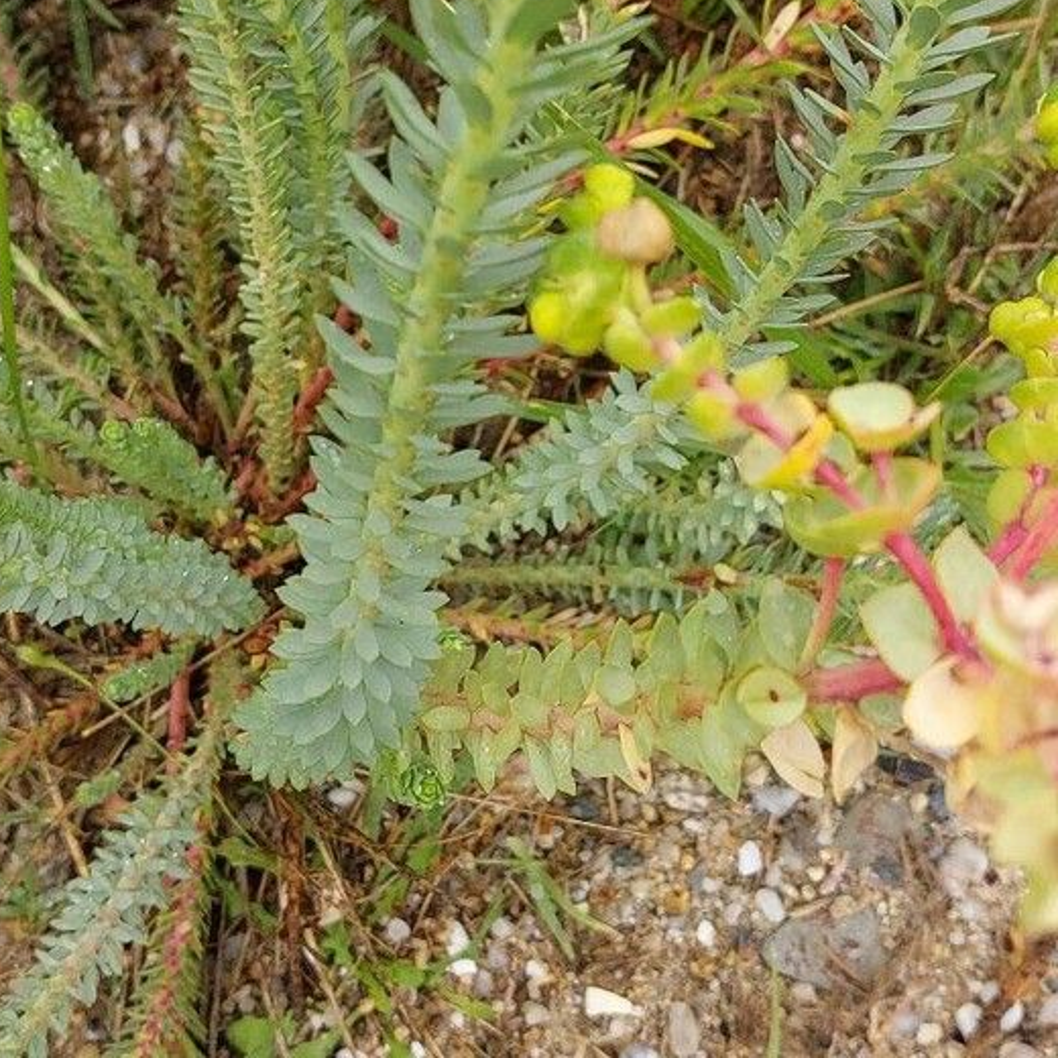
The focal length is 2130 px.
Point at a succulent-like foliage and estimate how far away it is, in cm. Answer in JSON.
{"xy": [623, 696], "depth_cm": 22.2}
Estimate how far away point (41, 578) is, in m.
0.262
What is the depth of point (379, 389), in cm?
20.0
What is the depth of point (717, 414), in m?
0.173
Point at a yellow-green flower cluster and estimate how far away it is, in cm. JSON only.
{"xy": [609, 275], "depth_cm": 17.2}
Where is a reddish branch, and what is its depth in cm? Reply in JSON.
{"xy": [853, 501], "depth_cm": 17.7}
